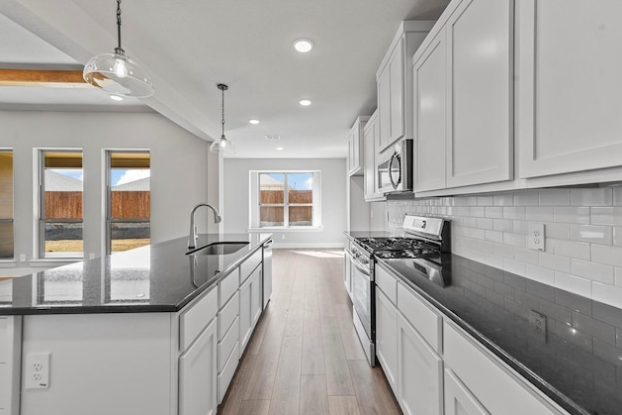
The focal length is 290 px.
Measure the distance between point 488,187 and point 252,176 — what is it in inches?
291

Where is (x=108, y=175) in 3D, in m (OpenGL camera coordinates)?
(-3.46, 0.54, -4.96)

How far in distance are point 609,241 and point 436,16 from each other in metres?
1.77

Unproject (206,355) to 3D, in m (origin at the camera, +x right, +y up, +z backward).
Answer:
(-0.53, -0.74, -1.45)

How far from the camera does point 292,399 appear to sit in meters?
1.87

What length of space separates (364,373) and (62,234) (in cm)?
542

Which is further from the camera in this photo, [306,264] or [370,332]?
[306,264]

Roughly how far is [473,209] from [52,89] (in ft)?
17.7

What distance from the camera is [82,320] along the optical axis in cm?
107

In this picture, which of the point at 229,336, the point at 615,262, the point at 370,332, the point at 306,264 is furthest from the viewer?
the point at 306,264

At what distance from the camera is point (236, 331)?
209cm

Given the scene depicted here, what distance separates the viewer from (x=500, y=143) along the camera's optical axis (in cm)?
115

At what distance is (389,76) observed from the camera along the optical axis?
7.97 ft

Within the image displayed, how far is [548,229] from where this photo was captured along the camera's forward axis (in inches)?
50.1

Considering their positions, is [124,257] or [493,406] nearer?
[493,406]

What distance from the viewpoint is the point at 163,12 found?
2039 millimetres

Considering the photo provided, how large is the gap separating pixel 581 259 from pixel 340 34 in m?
2.11

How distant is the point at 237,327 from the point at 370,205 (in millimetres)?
4189

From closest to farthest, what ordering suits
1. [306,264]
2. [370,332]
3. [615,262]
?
[615,262] < [370,332] < [306,264]

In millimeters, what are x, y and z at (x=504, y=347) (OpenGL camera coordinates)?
(514, -370, -766)

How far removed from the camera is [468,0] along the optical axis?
4.41 ft

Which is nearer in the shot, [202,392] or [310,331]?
[202,392]

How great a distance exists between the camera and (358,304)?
2.68m
